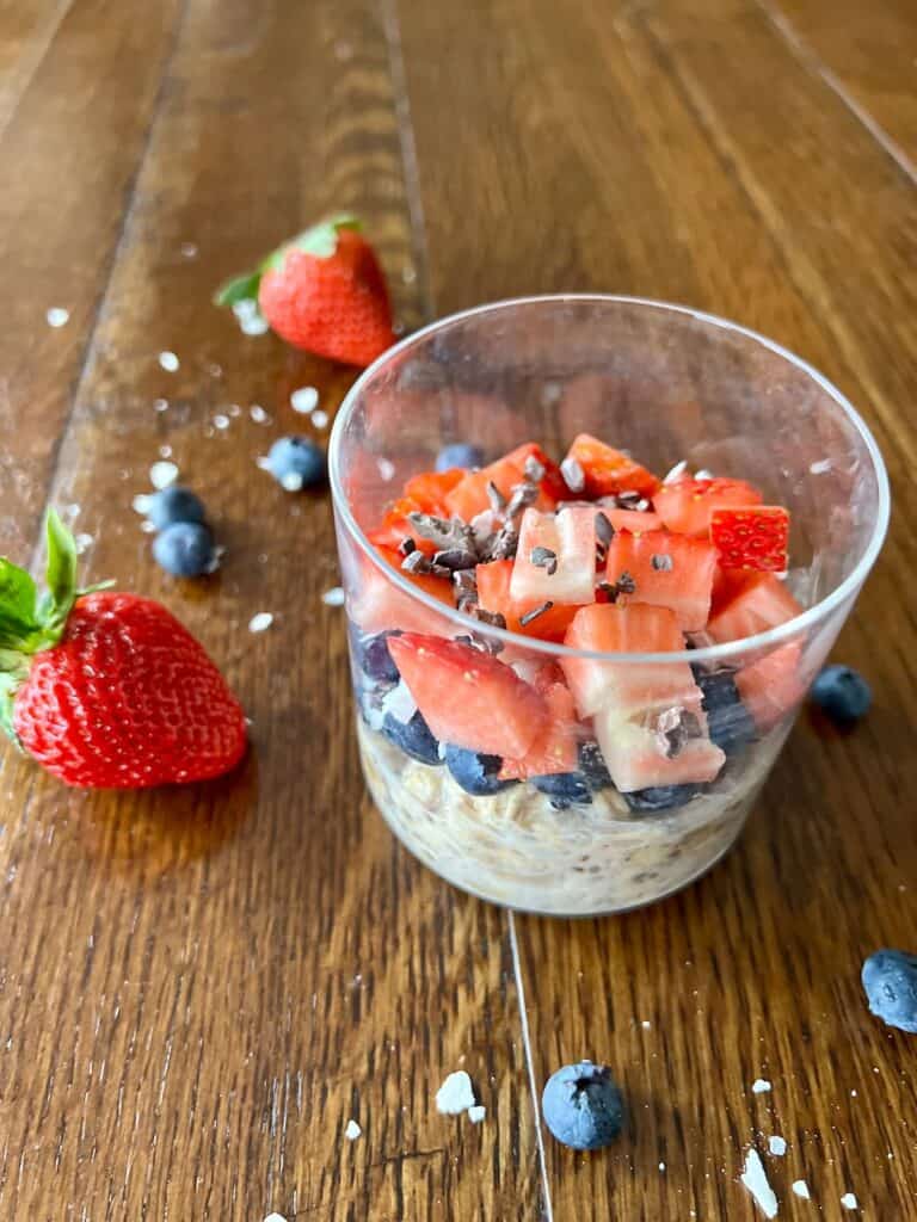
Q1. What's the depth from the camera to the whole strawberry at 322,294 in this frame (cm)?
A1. roughly 38.9 centimeters

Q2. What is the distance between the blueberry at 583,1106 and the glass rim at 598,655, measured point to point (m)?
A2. roughly 0.072 meters

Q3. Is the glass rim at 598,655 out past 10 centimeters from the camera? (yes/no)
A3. yes

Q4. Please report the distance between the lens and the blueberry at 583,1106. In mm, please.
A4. roughly 257 millimeters

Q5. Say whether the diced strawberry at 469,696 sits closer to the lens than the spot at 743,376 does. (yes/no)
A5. yes

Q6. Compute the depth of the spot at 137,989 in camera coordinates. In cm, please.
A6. roughly 27.7 centimeters

